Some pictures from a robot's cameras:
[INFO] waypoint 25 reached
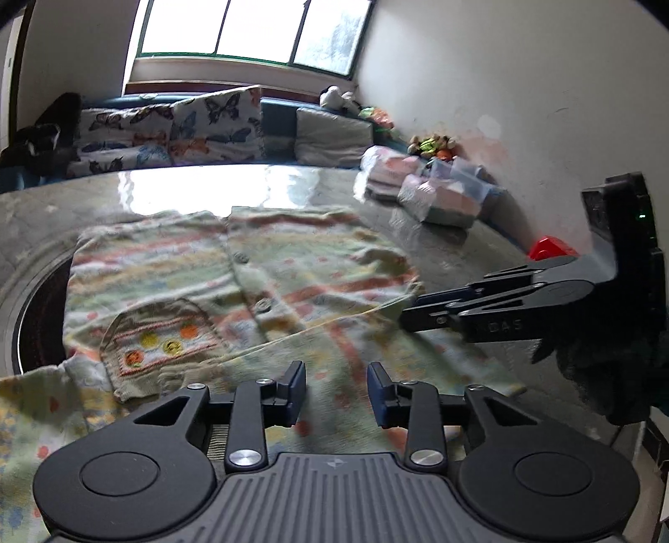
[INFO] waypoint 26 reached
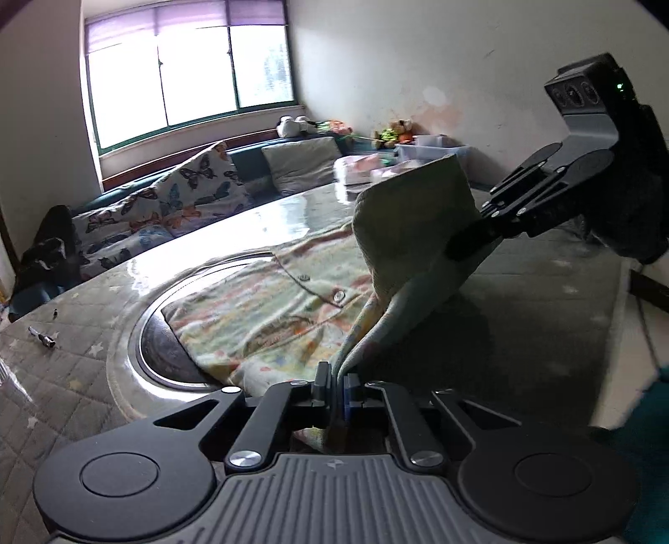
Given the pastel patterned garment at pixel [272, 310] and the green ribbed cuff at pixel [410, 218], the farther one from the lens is the pastel patterned garment.
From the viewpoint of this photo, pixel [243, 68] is 7.7 feet away.
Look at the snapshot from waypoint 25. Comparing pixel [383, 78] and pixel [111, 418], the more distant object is pixel [383, 78].
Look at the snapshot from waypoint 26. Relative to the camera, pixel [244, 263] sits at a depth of 1.4 feet.
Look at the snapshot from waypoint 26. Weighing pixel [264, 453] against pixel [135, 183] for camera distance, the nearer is pixel [264, 453].
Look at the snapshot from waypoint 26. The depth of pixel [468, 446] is 0.2 feet.
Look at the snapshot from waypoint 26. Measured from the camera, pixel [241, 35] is 7.0 feet away.
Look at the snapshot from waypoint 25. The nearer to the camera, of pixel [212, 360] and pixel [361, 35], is pixel [212, 360].
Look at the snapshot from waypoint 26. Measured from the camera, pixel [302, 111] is 9.3 feet away.
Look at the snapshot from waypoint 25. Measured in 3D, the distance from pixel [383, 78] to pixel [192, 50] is 5.5 feet.
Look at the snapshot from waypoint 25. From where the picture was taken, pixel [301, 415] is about 0.5 feet away.
